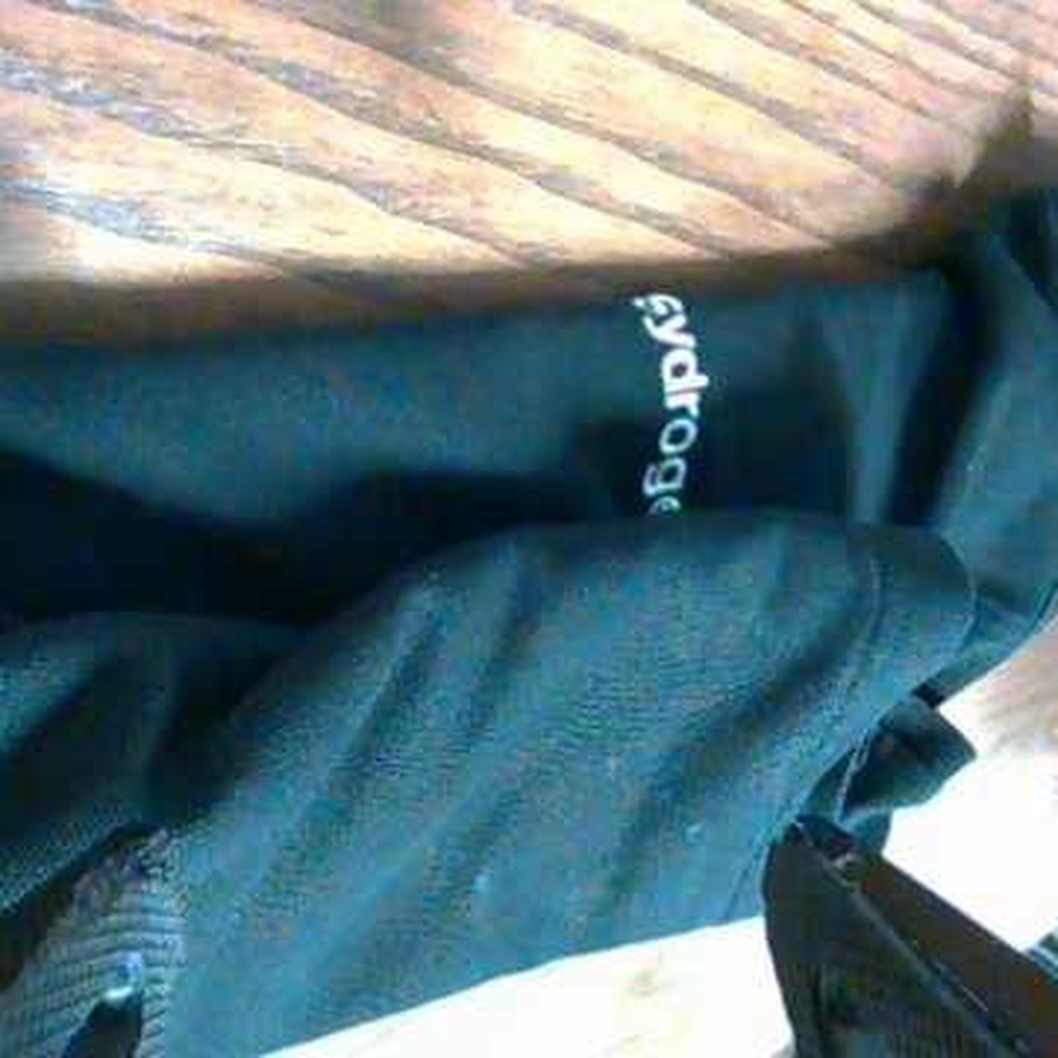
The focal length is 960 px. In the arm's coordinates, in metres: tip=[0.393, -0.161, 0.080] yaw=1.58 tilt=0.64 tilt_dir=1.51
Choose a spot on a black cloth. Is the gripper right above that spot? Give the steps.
Black cloth: pixel (239, 598)
Spot straight below the gripper: (178, 550)
Gap right in the image ≈ 0.009 m
Gap up in the image ≈ -0.011 m
Image right, in the arm's axes = (cos(yaw), sin(yaw)) = (cos(1.58), sin(1.58)) = (-0.009, 1.000)
Image up, in the arm's axes = (-sin(yaw), cos(yaw)) = (-1.000, -0.009)
Move = gap right × image right + gap up × image up = 0.009 × (-0.009, 1.000) + (-0.011) × (-1.000, -0.009) = (0.011, 0.009) m
Target = tip + move = (0.393, -0.161) + (0.011, 0.009) = (0.404, -0.152) m
Length of the move = √(0.011² + 0.009²) = 0.014 m
Lined up (within 0.02 m)? 0.014 < 0.02, so yes
